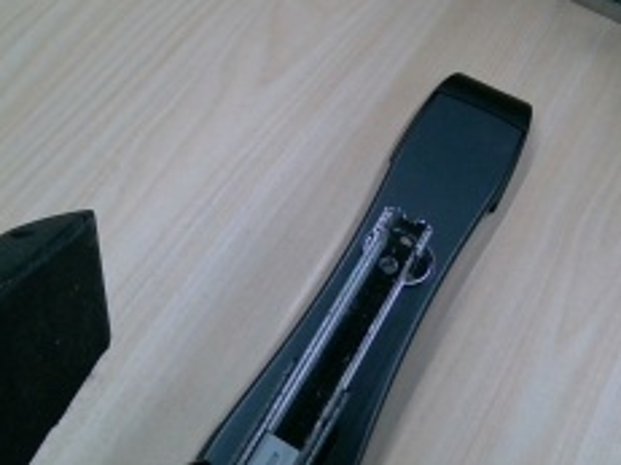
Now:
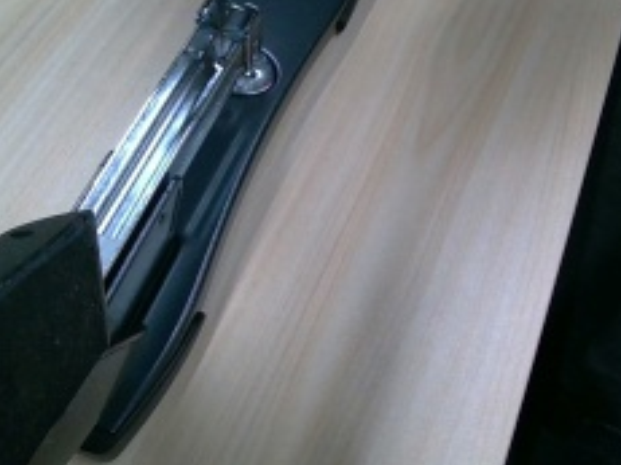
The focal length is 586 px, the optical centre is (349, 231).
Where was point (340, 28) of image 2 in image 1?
[490, 210]
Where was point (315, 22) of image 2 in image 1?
[469, 209]
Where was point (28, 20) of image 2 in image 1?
[212, 187]
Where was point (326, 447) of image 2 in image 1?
out of view
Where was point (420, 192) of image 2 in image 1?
[561, 385]
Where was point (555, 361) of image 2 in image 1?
out of view
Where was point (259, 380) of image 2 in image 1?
out of view
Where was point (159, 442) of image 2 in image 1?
out of view
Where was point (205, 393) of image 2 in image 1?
out of view
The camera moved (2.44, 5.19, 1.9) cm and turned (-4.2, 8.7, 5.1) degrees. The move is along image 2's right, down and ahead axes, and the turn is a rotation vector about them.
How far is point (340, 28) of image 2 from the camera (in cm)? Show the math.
Same point in image 1: (490, 210)
Lens distortion: small
Without the rotation = (490, 210) rotated by (4.2, -8.7, -5.1) degrees = (395, 159)
Disparity in y = 159 - 28 = 131 px
Pixels from centre = 159 - 231 = -72 px
Depth = (focal length * move down - pixels from centre * move ahead) / disparity = (586 * 5.19 - (-72) * 1.9) / 131 = (3041.34 - (-136.8)) / 131 = 3178.14 / 131 = 24.3 cm
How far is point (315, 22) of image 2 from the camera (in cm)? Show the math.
Same point in image 1: (469, 209)
Lens distortion: small
Without the rotation = (469, 209) rotated by (4.2, -8.7, -5.1) degrees = (375, 160)
Disparity in y = 160 - 22 = 138 px
Pixels from centre = 160 - 231 = -71 px
Depth = (focal length * move down - pixels from centre * move ahead) / disparity = (586 * 5.19 - (-71) * 1.9) / 138 = (3041.34 - (-134.9)) / 138 = 3176.24 / 138 = 23.0 cm
